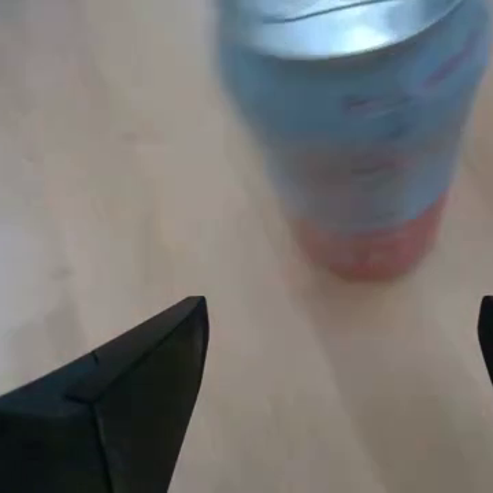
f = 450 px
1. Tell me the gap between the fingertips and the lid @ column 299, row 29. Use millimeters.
66 millimeters.
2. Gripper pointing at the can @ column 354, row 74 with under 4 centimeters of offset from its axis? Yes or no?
No.
